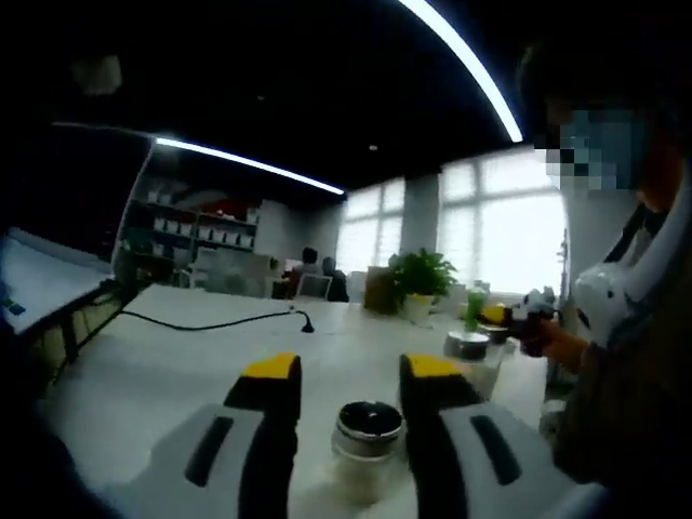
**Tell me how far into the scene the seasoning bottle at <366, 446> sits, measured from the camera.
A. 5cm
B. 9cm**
B.

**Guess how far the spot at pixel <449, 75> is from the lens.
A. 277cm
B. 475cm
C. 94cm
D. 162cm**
D.

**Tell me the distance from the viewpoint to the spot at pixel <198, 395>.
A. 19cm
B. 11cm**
A.

